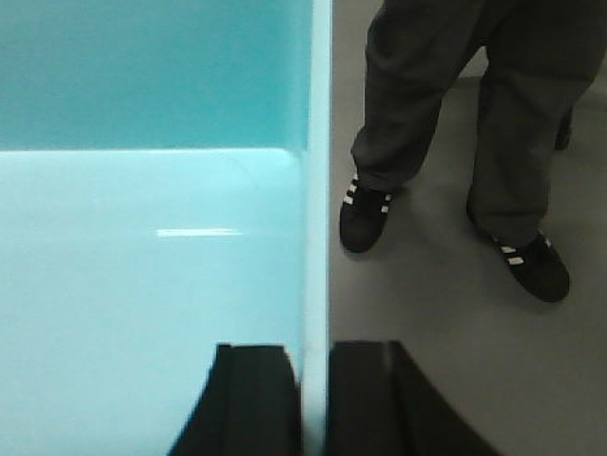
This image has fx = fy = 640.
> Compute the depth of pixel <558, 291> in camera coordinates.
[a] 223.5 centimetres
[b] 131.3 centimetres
b
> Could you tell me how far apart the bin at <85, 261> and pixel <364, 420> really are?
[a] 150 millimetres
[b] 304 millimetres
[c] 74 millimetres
a
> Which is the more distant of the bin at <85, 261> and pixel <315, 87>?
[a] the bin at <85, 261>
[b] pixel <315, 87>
a
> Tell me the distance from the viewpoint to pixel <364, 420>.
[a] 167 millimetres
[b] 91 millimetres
b
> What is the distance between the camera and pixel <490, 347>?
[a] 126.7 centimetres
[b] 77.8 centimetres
a
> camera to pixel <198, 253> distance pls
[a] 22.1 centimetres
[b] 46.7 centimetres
a
